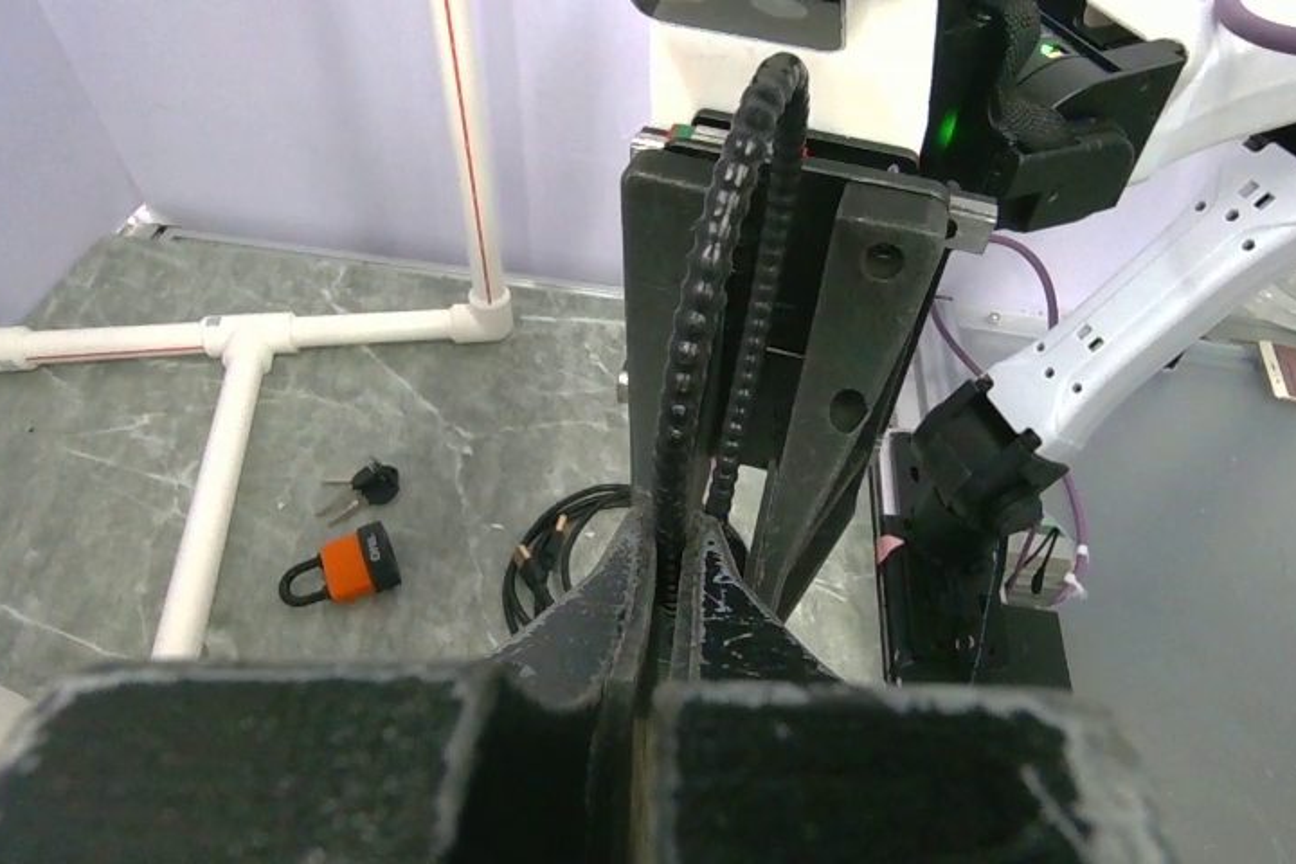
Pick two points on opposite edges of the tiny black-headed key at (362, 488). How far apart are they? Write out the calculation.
Physical span ≈ 5.6 cm
Endpoints: (325, 506), (398, 472)
Span in pixels = √((398 − 325)² + (506 − 472)²) = 81 px
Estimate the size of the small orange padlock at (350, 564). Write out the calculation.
Physical span ≈ 7.7 cm
Endpoints: (280, 585), (392, 552)
Span in pixels = √((392 − 280)² + (585 − 552)²) = 117 px
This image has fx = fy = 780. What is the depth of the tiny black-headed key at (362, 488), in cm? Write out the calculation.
Distance = focal length × physical span ÷ span in pixels = 780 × 5.6 ÷ 81 = 53.9 cm
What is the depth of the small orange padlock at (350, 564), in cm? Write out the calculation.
Distance = focal length × physical span ÷ span in pixels = 780 × 7.7 ÷ 117 = 51.3 cm
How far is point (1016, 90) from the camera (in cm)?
23.8
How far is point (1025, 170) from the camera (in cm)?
23.8
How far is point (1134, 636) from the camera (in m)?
0.564
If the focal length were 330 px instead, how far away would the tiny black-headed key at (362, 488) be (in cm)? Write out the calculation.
Distance = focal length × physical span ÷ span in pixels = 330 × 5.6 ÷ 81 = 22.8 cm
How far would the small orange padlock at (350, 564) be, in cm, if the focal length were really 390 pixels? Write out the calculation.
Distance = focal length × physical span ÷ span in pixels = 390 × 7.7 ÷ 117 = 25.7 cm
